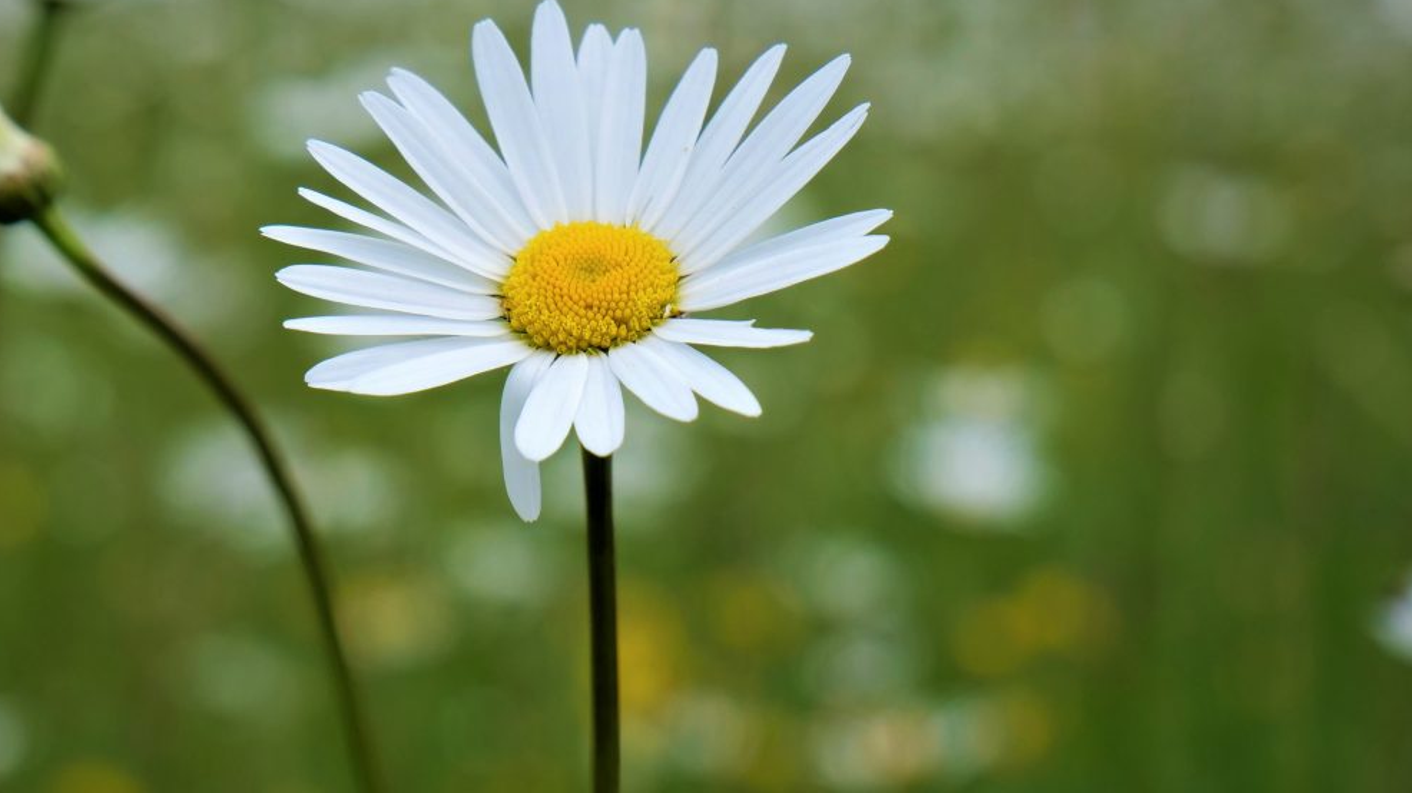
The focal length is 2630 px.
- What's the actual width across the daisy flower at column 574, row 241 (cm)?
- 4.8 cm
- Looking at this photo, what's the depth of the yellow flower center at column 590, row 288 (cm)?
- 20.9 cm
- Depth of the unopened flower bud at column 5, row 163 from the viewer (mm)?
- 224 mm
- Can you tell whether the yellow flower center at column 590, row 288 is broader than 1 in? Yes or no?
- no
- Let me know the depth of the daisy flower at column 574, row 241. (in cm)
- 21.4 cm
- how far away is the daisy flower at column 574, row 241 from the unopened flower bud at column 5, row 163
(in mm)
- 50 mm
